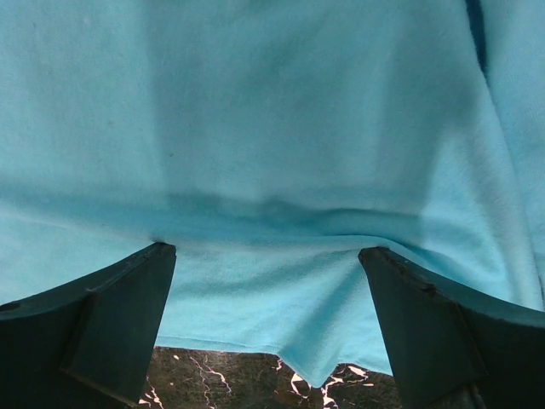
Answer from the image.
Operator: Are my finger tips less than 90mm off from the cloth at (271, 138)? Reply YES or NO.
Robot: YES
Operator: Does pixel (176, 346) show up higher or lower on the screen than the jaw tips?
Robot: lower
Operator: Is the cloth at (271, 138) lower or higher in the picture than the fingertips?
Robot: higher
